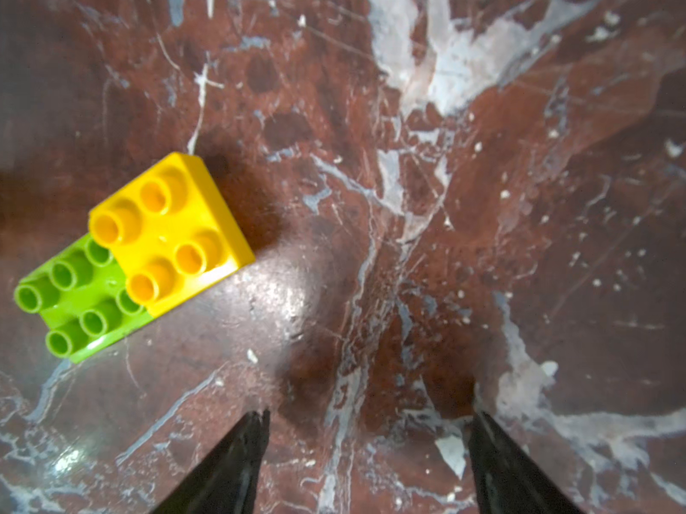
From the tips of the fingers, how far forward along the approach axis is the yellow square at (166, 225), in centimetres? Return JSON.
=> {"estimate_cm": 1.0}
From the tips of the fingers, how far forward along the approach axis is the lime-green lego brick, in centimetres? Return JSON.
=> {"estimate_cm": 1.4}
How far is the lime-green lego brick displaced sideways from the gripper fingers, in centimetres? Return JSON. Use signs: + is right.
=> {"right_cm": -9.3}
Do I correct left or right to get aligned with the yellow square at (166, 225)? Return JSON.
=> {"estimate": "left"}
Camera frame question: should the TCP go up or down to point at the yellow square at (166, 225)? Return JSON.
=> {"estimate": "up"}
